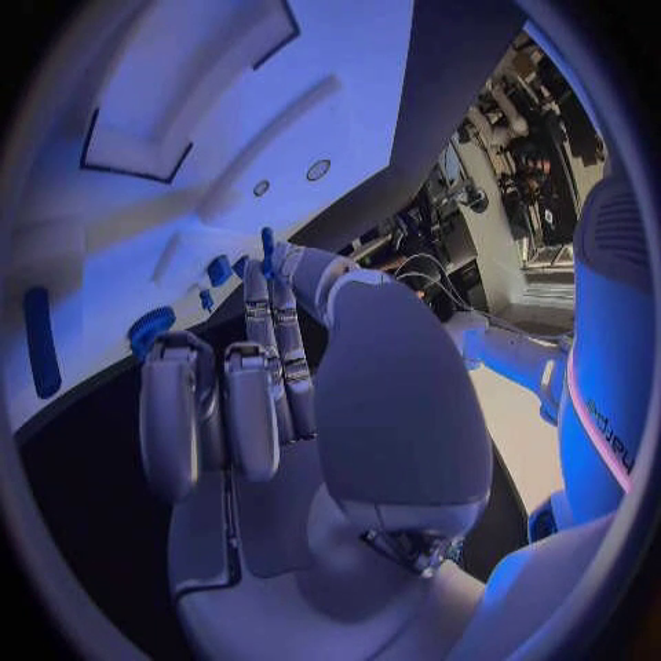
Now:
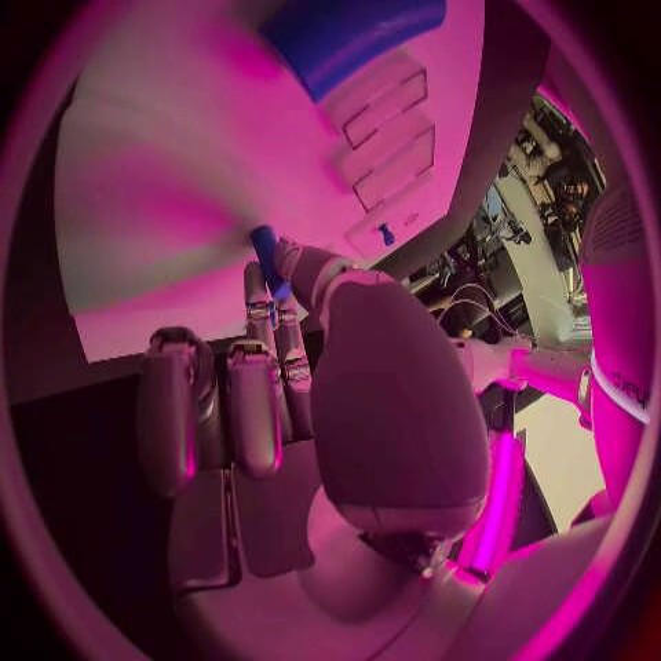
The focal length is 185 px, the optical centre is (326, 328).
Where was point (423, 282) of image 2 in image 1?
[375, 244]
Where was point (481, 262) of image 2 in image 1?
[435, 227]
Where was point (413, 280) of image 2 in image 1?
[365, 241]
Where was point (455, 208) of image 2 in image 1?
[400, 160]
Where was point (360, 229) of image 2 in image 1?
[218, 203]
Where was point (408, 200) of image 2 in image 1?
[302, 140]
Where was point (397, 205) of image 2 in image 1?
[278, 151]
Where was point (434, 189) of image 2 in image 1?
[356, 122]
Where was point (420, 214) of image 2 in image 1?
[340, 164]
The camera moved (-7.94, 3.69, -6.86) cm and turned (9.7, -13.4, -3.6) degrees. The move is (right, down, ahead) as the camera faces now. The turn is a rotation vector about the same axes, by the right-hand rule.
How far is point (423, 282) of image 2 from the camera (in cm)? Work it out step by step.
Match in image 1: (375, 244)
Lens distortion: too large to triangulate
Depth: about 150.8 cm
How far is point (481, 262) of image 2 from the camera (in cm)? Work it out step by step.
Match in image 1: (435, 227)
Lens distortion: too large to triangulate
Depth: about 54.1 cm
